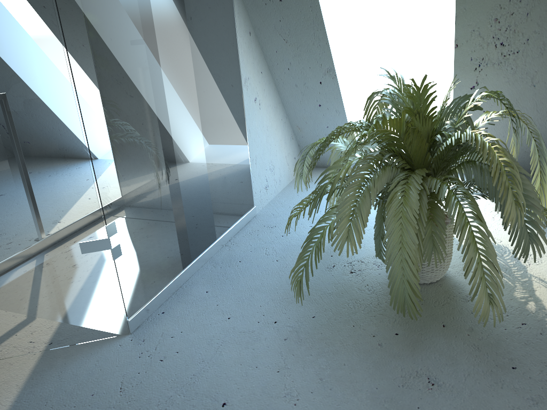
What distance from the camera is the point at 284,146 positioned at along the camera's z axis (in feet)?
10.9

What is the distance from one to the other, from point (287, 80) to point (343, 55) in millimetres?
389

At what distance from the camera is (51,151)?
5.16ft

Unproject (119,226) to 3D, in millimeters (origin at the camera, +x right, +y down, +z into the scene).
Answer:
(-573, 79, 1769)

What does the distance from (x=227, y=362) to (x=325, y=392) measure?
0.37 m

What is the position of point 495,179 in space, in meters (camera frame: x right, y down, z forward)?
(0.71, -0.08, 1.51)

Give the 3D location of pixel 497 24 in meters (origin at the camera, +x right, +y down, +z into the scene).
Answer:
(1.09, -0.88, 2.31)

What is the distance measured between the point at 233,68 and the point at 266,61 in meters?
0.45

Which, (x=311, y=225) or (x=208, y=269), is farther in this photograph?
(x=311, y=225)

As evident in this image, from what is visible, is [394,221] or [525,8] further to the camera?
[525,8]

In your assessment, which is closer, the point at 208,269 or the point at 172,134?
the point at 172,134

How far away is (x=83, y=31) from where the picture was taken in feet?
5.06

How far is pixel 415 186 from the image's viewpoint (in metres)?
1.66

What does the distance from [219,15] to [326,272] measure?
4.48 ft

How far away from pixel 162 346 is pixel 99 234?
0.48 metres

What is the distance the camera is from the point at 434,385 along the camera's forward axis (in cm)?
148

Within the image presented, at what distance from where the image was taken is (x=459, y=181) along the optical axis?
170 cm

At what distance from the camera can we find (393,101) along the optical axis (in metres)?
1.89

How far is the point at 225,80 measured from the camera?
245 centimetres

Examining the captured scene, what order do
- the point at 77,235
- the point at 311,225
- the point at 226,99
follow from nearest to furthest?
the point at 77,235
the point at 226,99
the point at 311,225

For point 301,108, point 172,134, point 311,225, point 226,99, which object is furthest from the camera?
point 301,108

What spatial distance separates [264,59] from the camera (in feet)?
9.49

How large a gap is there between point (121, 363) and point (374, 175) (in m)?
1.14
